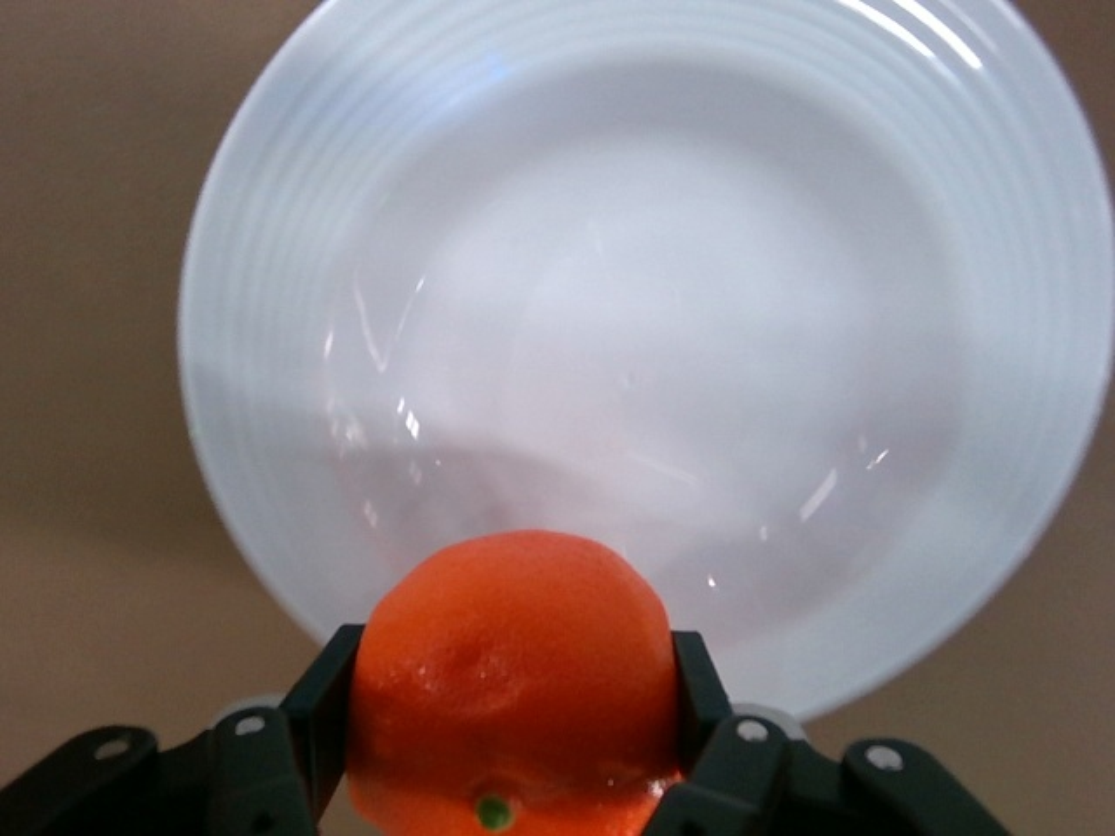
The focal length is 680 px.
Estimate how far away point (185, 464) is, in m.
0.202
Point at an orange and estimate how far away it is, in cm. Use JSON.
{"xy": [513, 701], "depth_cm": 11.9}
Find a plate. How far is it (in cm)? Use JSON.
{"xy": [722, 288], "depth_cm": 17.7}
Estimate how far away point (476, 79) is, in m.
0.145
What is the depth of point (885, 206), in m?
0.162
